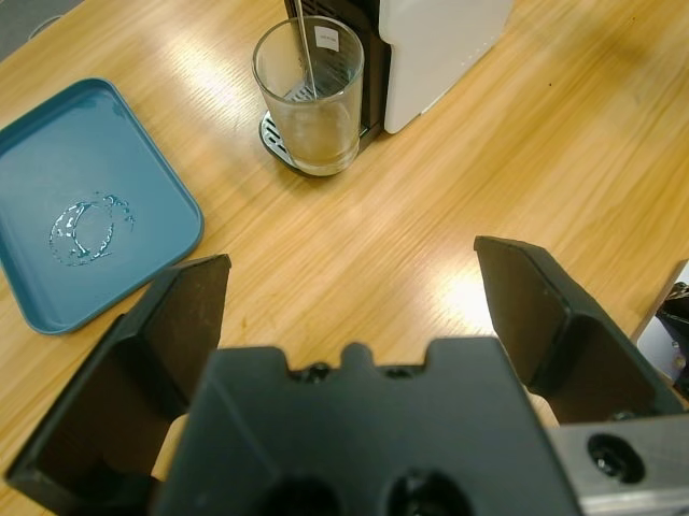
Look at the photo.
distance camera to the spot at pixel (168,359) - 3.2 inches
the spot at pixel (377,380) camera distance - 2.1 inches
larger camera distance the spot at pixel (100,243) or the spot at pixel (153,438) - the spot at pixel (100,243)
distance camera to the spot at pixel (54,109) - 12.7 inches
the spot at pixel (125,187) depth value - 11.8 inches
camera range to the spot at pixel (646,353) - 9.8 inches
